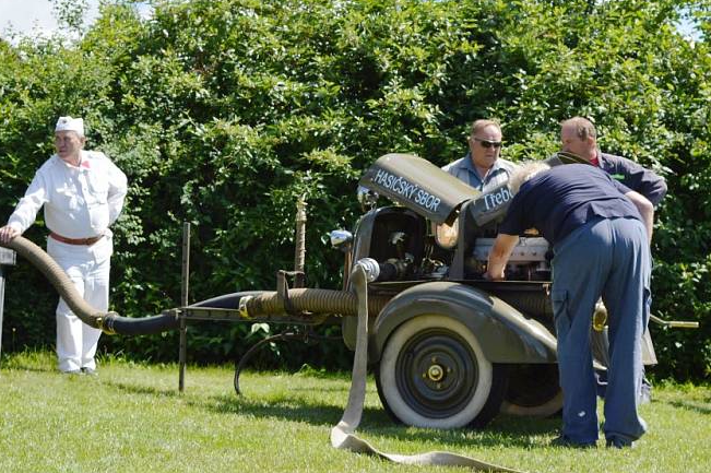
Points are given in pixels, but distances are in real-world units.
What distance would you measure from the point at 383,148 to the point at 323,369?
2.06 metres

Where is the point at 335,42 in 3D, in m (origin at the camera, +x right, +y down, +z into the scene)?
(-0.19, -1.88, 11.52)

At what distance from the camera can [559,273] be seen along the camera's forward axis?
263 inches

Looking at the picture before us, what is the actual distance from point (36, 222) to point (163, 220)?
3.73 ft

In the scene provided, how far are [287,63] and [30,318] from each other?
134 inches

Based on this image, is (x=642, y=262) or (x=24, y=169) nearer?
(x=642, y=262)

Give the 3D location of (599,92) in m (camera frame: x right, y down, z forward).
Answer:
(2.21, -1.31, 10.86)

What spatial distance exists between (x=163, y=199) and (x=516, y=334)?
17.0 ft

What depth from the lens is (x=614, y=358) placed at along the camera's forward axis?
6.66 m

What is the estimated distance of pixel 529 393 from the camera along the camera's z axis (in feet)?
25.9

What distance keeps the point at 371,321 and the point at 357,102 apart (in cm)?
389

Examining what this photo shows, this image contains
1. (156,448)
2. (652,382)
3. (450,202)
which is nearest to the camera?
(156,448)

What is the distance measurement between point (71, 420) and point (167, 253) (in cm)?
417

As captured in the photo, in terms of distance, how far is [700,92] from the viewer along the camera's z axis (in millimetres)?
11075

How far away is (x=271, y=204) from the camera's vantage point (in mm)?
10721

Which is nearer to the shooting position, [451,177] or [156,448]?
[156,448]

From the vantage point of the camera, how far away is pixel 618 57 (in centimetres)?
1114

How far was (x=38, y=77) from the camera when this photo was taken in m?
11.4

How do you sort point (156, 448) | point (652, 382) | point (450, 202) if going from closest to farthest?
point (156, 448), point (450, 202), point (652, 382)

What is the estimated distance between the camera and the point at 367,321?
293 inches

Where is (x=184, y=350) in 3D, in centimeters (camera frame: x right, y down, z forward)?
(-125, 83, 867)

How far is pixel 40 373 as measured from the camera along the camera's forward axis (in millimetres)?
9777

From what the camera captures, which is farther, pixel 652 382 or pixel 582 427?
pixel 652 382
